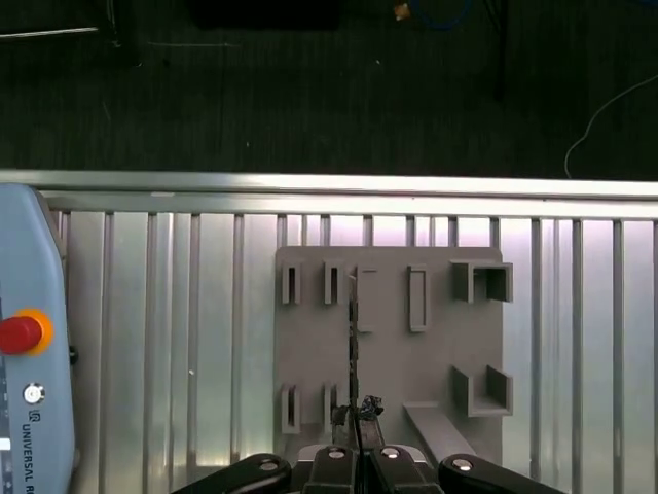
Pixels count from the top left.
The grey holder tray at [391, 391] is at a depth of 0.37 m.
The picture puts the teach pendant at [31, 351] at a depth of 0.32 m.
The distance between the camera and the spot at pixel [453, 210] comes out to 0.38 m.
In this image, the spot at pixel [188, 35] is behind the spot at pixel [612, 395] by roughly 0.79 m.
Along the camera's viewing axis, the spot at pixel [381, 188] is 0.38 m out.
Along the camera's viewing axis, the spot at pixel [128, 207] is 0.37 m out.
Between the grey holder tray at [391, 391] and the teach pendant at [31, 351], the distance is 0.30 m.
Checking the spot at pixel [459, 378] against the spot at pixel [24, 130], the one with less depth is the spot at pixel [459, 378].
